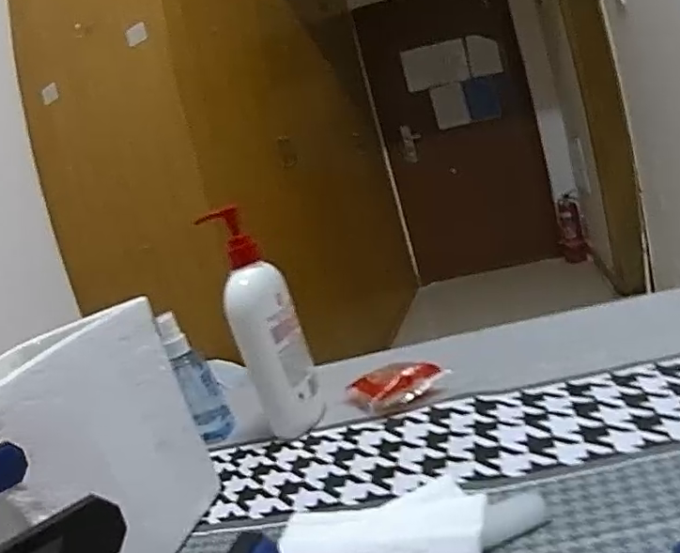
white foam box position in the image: (69, 450)
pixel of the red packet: (397, 384)
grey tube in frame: yes
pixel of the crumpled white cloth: (378, 544)
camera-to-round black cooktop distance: not in frame
